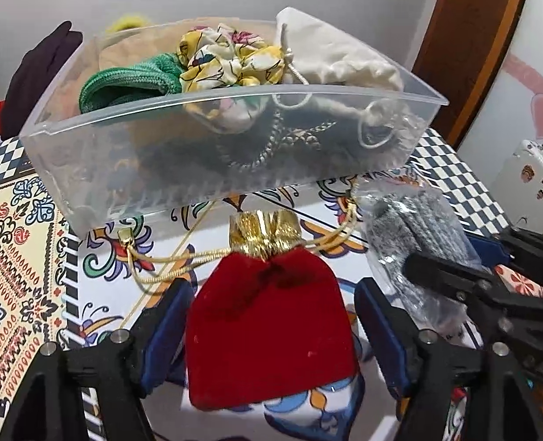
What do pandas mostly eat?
Pandas mostly eat bamboo.

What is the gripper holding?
It doesn't appear to be holding anything; its jaws are open.

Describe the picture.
A red pouch with a gold top and gold cords lies on a patterned cloth between black gripper jaws, with a clear bin of fabric items behind it and a whitish see-through bag to the right.

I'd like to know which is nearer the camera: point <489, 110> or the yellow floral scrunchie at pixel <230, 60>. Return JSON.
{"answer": "yellow floral scrunchie at pixel <230, 60>"}

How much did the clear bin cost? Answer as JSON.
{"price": null, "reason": "The price can't be told from the photo."}

